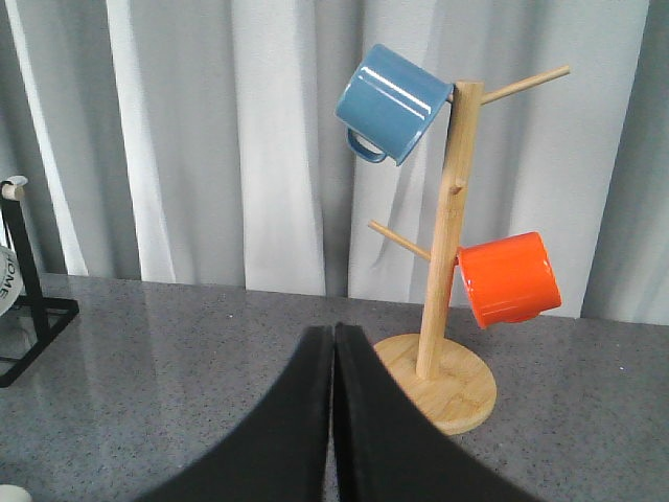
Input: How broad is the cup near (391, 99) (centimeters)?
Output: 6.6 cm
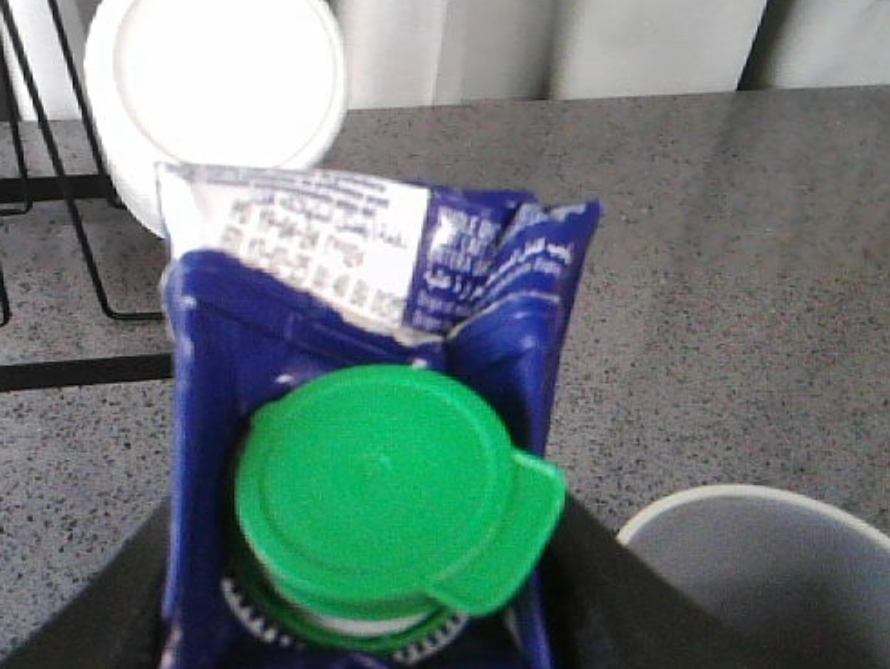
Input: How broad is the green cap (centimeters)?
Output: 3.2 cm
